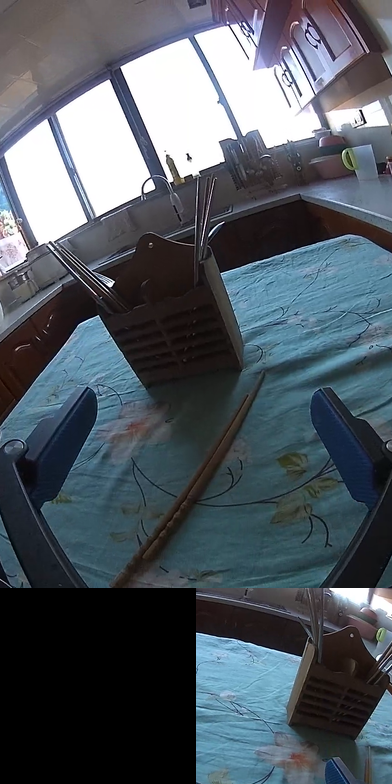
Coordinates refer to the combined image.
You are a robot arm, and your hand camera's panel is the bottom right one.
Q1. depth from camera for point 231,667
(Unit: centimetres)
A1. Depth: 46.4 cm.

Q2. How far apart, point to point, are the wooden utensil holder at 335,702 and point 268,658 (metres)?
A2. roughly 0.304 m

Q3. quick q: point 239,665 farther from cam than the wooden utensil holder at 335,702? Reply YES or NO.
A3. YES

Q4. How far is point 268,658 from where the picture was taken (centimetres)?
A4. Around 58.3 cm.

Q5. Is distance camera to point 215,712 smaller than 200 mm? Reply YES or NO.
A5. NO

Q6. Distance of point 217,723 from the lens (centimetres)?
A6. Roughly 28.7 cm.

